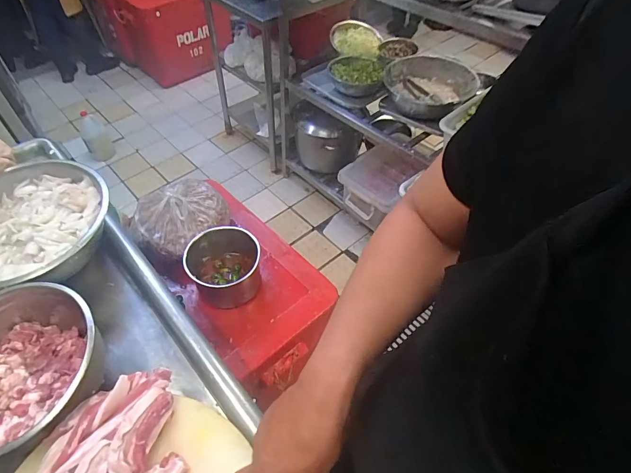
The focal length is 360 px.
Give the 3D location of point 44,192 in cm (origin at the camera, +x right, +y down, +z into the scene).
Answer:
(-55.8, -9.1, 70.0)

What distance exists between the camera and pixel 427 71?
152.0cm

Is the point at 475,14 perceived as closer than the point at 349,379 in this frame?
No

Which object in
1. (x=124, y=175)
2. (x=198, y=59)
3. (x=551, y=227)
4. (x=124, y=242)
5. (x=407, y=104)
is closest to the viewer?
(x=551, y=227)

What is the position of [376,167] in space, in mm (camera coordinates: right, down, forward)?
(257, -297, 1664)

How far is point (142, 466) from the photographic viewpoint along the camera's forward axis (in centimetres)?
43.3

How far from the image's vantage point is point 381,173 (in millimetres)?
1655

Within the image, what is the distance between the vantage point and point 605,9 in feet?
0.693

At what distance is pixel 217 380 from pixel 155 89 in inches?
99.68

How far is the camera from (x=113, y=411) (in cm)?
46.2

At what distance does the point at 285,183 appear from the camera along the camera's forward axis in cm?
203.1

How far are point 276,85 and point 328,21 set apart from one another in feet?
1.204

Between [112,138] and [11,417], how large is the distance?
6.206 feet

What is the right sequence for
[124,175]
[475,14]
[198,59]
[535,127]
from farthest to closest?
[198,59], [124,175], [475,14], [535,127]

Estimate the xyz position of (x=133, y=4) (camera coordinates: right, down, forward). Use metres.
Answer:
(-1.134, -1.435, 2.234)

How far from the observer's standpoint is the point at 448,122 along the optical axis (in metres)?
1.309

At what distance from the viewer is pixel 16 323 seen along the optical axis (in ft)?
1.892

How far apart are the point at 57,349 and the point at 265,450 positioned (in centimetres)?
43.6

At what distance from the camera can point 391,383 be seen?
33.5 cm

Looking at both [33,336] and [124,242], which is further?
[124,242]

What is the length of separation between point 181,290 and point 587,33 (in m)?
0.946

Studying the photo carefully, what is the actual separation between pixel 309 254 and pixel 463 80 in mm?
930

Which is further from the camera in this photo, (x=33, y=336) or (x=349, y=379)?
(x=33, y=336)
